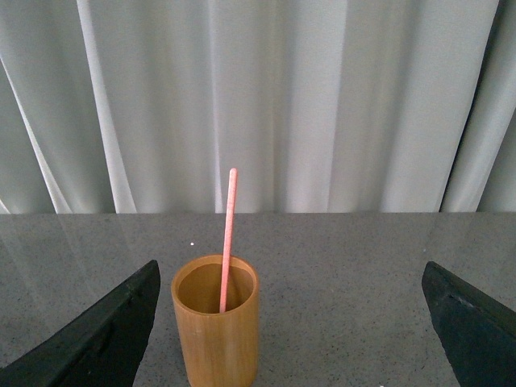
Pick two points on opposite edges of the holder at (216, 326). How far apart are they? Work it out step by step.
Real span ≈ 7.7 cm
Opposite edges: (176, 320), (258, 320)
Span in the image = 258 - 176 = 82 px
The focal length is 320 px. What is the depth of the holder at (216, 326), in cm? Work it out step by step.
Depth = focal length × real span / span in the image = 320 × 7.7 / 82 = 30.0 cm
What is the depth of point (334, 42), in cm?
48.8
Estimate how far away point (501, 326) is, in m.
0.071
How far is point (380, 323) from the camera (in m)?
0.418
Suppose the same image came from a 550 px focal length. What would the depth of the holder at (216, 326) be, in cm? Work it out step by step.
Depth = focal length × real span / span in the image = 550 × 7.7 / 82 = 51.6 cm
